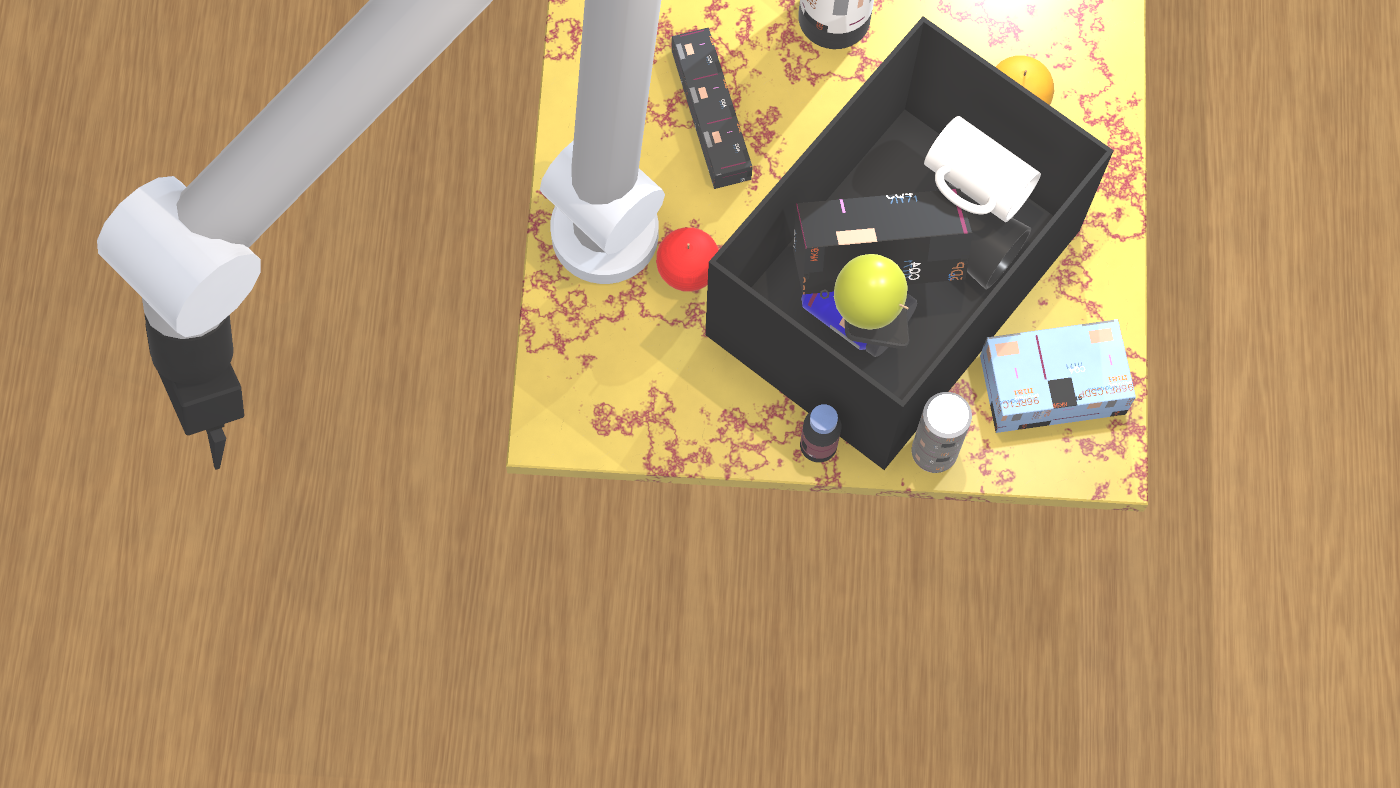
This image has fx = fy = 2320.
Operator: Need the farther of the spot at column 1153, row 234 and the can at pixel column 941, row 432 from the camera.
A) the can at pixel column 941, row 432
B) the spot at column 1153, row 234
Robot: B
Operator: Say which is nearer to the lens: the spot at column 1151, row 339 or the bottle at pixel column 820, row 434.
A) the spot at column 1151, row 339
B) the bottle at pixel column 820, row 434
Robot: B
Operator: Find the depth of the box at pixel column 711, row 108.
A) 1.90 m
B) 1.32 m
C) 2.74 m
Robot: C
